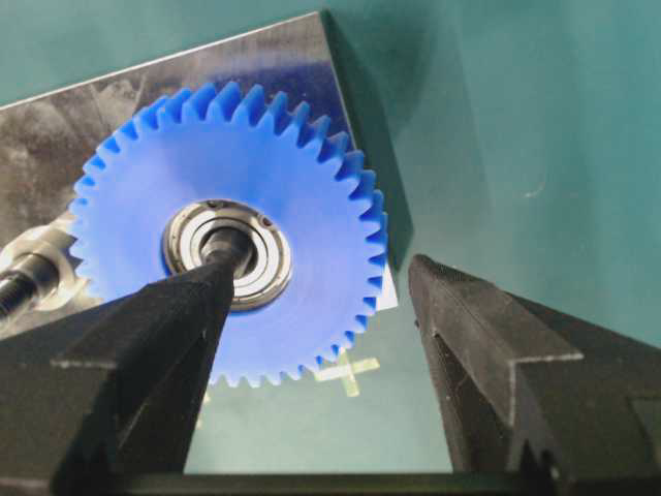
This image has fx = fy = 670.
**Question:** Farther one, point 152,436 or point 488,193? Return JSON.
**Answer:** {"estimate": "point 488,193"}

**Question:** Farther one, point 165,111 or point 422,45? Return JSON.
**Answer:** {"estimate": "point 422,45"}

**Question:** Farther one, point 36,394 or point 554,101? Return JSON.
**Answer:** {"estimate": "point 554,101"}

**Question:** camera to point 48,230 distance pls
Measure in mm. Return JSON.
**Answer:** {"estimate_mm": 211}

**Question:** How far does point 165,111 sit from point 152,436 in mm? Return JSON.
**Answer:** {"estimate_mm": 77}

